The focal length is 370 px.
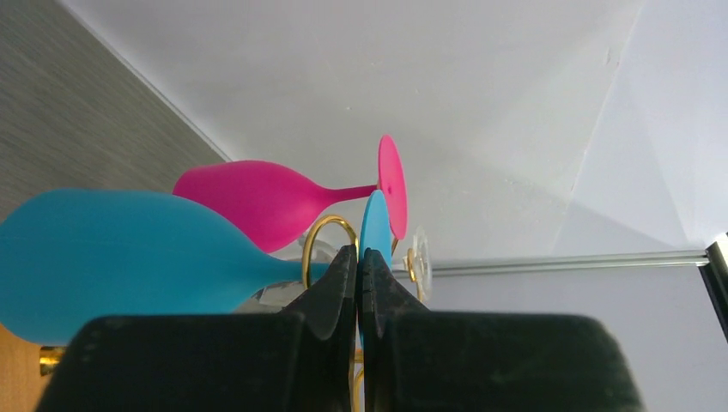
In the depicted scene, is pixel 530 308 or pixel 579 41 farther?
pixel 530 308

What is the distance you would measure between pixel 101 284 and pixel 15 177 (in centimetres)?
29.2

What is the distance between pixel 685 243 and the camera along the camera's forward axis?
35.38 inches

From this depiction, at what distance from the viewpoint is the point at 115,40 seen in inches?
17.44

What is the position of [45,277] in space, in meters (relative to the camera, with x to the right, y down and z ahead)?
(-0.120, 0.027, 0.139)

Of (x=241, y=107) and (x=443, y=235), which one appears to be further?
(x=443, y=235)

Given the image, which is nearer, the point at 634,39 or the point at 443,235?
the point at 634,39

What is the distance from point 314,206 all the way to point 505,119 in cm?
39.0

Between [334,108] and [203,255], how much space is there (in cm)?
42.9

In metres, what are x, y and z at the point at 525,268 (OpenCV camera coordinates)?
(0.457, 0.173, 1.044)

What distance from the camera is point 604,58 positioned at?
455 mm

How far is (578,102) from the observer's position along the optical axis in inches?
20.42

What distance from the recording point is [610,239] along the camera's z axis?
90.6cm

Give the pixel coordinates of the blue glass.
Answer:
(129,257)

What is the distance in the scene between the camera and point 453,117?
55.0cm

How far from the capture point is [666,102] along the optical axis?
1.688ft

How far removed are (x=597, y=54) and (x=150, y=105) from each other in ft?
1.867

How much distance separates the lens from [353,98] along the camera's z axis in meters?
0.522
